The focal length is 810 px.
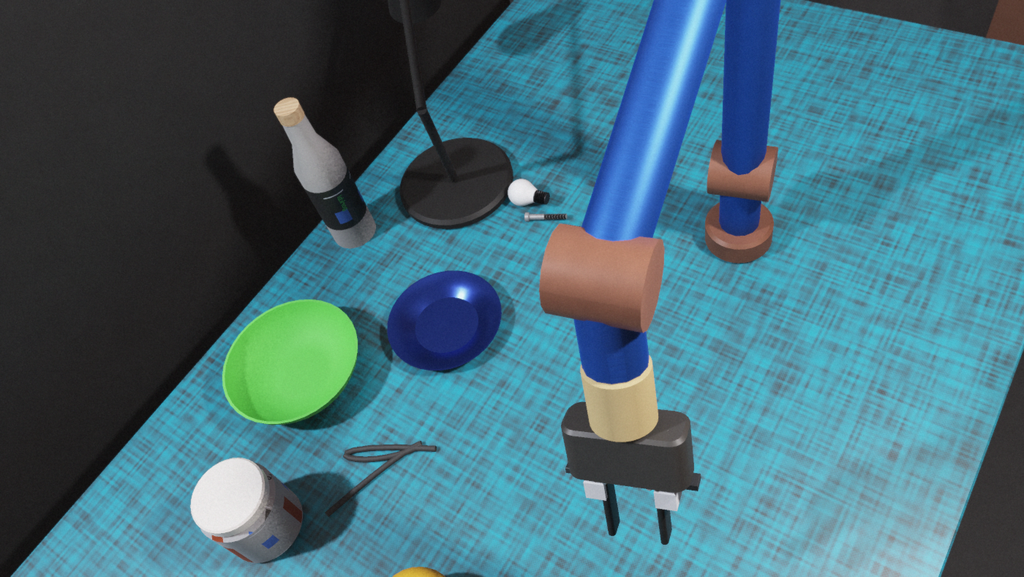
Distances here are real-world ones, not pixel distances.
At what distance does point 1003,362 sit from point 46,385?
1.12 m

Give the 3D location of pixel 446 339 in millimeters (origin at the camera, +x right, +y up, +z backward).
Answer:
(-79, -62, -988)

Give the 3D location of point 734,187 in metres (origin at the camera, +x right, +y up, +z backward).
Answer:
(0.240, 0.109, -0.879)

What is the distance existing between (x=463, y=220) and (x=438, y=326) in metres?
0.16

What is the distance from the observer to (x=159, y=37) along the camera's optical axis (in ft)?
3.26

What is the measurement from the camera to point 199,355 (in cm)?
123.9

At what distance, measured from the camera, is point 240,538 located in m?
0.81

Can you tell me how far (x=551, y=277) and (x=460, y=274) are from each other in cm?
52.5

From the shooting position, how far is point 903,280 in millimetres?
922

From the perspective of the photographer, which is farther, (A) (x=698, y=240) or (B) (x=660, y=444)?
(A) (x=698, y=240)

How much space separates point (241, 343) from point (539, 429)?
387 mm

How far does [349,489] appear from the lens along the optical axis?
2.967ft

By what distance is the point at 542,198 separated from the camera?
1.06m

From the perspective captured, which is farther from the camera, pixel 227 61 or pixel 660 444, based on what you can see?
pixel 227 61

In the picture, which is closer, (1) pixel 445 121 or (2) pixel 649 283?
(2) pixel 649 283

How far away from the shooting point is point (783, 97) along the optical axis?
3.652 feet

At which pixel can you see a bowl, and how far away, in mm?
(290, 362), 1011 mm

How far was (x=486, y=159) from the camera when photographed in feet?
3.69

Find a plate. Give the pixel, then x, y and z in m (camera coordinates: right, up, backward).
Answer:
(444, 320), at (-0.083, -0.039, -1.004)
